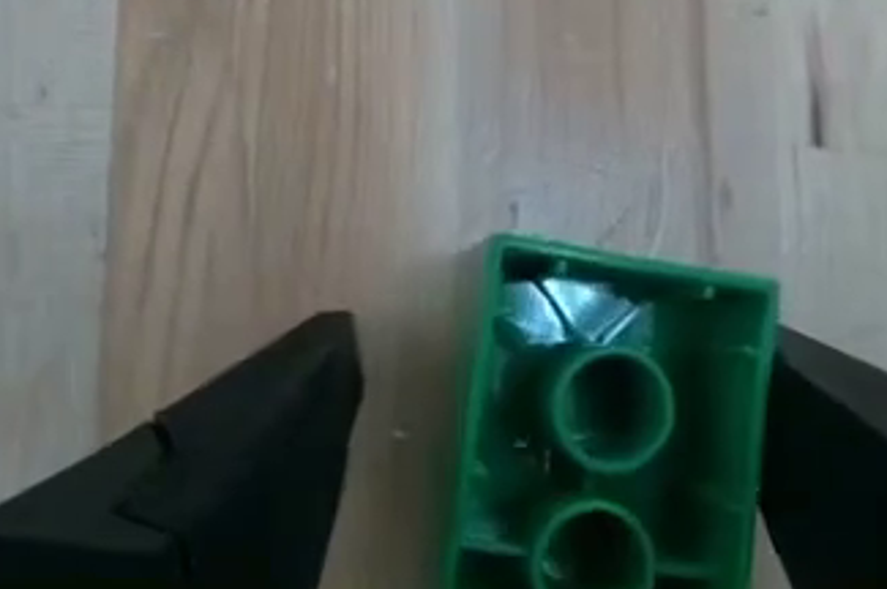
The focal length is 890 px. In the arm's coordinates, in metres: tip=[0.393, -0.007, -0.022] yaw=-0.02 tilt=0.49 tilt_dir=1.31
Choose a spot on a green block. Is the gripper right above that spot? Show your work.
Green block: at (599, 552)
Where the gripper would land: (547, 350)
Gap right in the image: about 0.000 m
Gap up in the image: about -0.019 m
Image right, in the arm's axes = (cos(yaw), sin(yaw)) = (cos(-0.02), sin(-0.02)) = (1.000, -0.020)
Image up, in the arm's axes = (-sin(yaw), cos(yaw)) = (0.020, 1.000)
Move = gap right * image right + gap up * image up = 0.000 * (1.000, -0.020) + (-0.019) * (0.020, 1.000) = (0.000, -0.019) m
New position = tip + move = (0.393, -0.007) + (0.000, -0.019) = (0.393, -0.026) m
Length of the move = sqrt(0.000^2 + (-0.019)^2) = 0.019 m
Lined up (within 0.02 m)? 0.019 < 0.02, so yes
